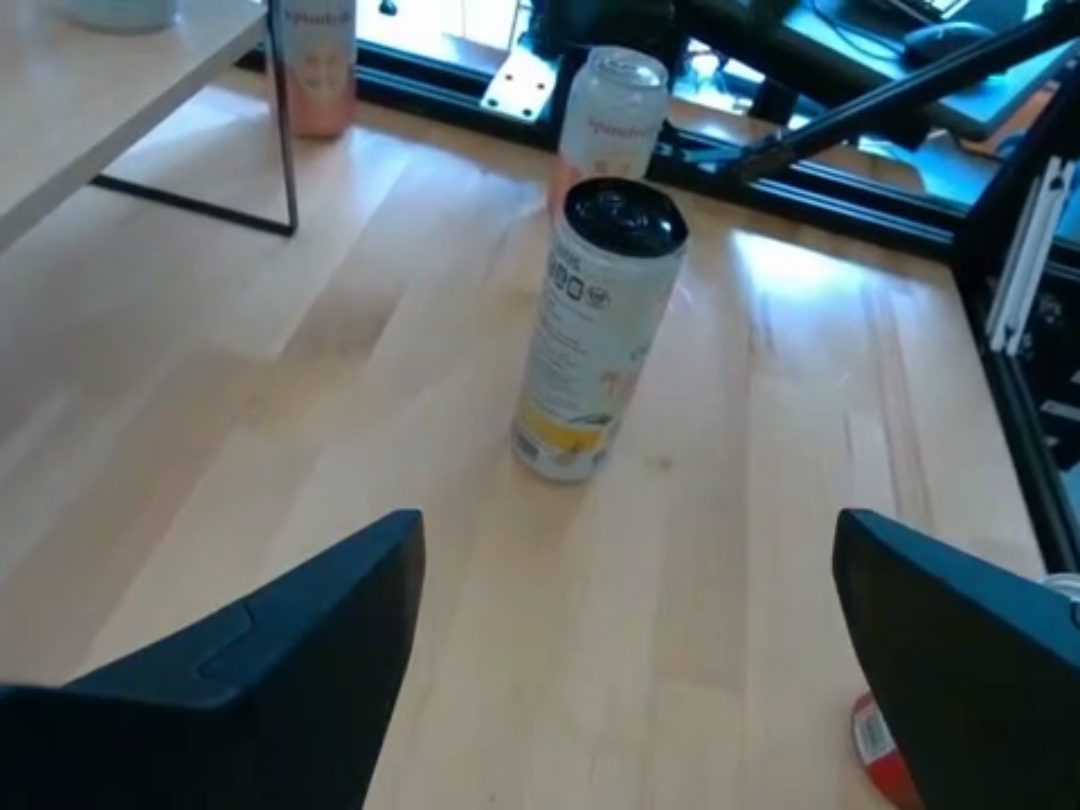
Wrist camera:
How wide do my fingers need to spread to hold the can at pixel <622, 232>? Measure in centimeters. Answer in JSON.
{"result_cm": 5.1}
